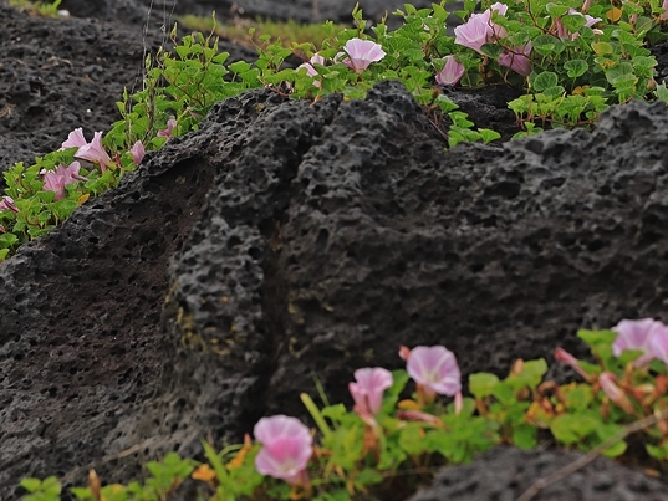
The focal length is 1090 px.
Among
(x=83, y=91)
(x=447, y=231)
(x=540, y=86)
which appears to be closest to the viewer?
(x=447, y=231)

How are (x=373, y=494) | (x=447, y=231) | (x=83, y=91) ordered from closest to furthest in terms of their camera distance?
1. (x=373, y=494)
2. (x=447, y=231)
3. (x=83, y=91)

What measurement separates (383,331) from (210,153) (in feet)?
3.83

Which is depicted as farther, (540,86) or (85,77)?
(85,77)

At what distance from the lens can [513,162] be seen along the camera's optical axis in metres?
3.18

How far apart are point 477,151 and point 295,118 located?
57cm

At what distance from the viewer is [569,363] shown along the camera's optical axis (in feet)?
8.94

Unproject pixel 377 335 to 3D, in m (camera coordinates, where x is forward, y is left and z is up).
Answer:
(2.92, -0.12, -0.23)

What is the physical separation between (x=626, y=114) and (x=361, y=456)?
1361mm

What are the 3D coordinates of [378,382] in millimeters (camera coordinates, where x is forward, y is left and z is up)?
(2579, -106, -311)

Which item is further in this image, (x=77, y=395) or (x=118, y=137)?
(x=118, y=137)

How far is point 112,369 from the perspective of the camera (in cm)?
356

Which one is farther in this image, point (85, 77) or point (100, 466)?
point (85, 77)

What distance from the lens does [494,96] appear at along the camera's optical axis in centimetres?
399

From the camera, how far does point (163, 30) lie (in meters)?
4.48

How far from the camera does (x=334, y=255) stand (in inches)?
118

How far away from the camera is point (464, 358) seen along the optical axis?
290 cm

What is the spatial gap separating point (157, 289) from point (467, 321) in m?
1.23

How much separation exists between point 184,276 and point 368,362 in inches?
23.4

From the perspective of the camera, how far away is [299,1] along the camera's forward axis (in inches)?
535

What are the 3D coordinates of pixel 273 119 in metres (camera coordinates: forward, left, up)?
(3.44, 0.19, 0.41)

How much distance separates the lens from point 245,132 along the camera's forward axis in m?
3.69

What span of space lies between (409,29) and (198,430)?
1.81 m
